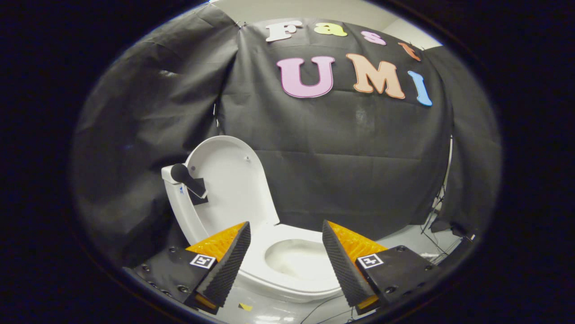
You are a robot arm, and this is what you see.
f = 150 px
depth to the spot at (341,77): 57.9 cm
depth to the booth wall at (350,157): 67.7 cm
depth to the spot at (230,84): 67.5 cm
